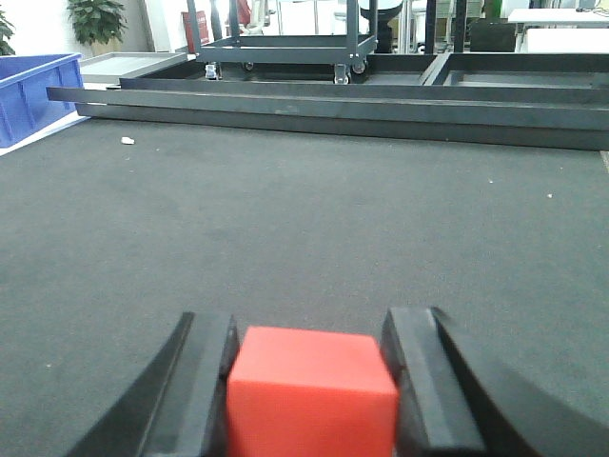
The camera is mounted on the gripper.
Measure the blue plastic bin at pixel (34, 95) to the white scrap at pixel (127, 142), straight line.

Best guess: 36.6 centimetres.

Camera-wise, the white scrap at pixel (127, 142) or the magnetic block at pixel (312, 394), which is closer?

That would be the magnetic block.

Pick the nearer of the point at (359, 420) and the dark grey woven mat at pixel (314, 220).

The point at (359, 420), by the look of it.

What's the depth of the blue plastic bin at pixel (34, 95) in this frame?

Depth: 124.7 centimetres.

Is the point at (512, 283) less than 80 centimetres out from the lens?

yes

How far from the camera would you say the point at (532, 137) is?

That's 89.3 centimetres.

